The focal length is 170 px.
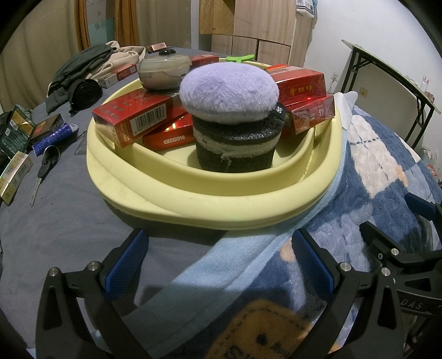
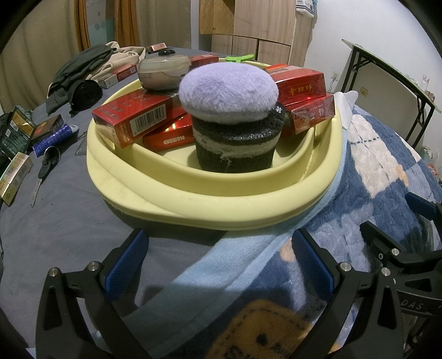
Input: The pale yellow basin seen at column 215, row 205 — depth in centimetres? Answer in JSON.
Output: {"answer_cm": 8.0}
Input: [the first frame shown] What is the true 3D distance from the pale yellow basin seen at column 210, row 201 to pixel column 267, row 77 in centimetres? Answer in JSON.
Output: {"answer_cm": 7.7}
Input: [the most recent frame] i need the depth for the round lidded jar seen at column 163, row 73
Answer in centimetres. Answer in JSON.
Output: {"answer_cm": 11.0}
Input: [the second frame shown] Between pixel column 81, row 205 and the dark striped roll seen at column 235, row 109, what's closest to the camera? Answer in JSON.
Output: {"answer": "dark striped roll seen at column 235, row 109"}
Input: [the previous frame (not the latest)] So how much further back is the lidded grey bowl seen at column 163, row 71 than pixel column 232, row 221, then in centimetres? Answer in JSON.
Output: {"answer_cm": 2.9}
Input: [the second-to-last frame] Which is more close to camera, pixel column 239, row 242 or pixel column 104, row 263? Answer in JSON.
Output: {"answer": "pixel column 104, row 263"}
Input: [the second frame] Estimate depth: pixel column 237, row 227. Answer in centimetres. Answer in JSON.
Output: {"answer_cm": 8.4}
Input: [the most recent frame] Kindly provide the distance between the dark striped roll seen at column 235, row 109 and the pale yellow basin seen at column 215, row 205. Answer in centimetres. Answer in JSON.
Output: {"answer_cm": 4.8}
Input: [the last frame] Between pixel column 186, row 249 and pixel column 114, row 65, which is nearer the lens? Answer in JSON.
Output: {"answer": "pixel column 186, row 249"}
